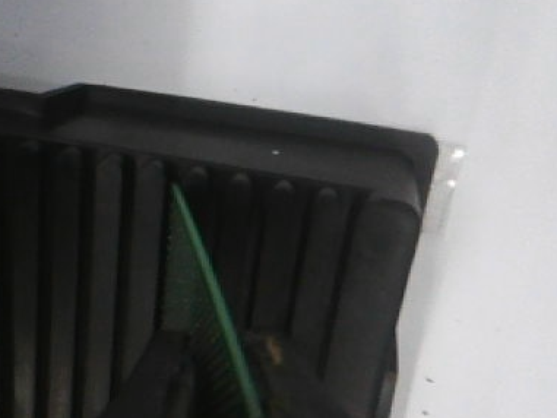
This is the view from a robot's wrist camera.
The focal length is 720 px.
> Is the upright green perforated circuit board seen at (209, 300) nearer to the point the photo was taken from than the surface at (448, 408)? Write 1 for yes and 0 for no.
1
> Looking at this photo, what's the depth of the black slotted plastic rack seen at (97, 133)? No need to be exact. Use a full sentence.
The depth of the black slotted plastic rack seen at (97, 133) is 15 cm.
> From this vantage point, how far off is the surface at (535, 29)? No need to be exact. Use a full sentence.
Measured from the camera, the surface at (535, 29) is 17 cm away.
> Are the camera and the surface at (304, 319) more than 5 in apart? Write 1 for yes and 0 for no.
1
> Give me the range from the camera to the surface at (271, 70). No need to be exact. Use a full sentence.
Seen from the camera, the surface at (271, 70) lies at a depth of 17 cm.
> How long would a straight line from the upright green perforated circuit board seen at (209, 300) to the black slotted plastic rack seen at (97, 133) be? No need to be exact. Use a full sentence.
The Euclidean distance from the upright green perforated circuit board seen at (209, 300) to the black slotted plastic rack seen at (97, 133) measures 5 cm.
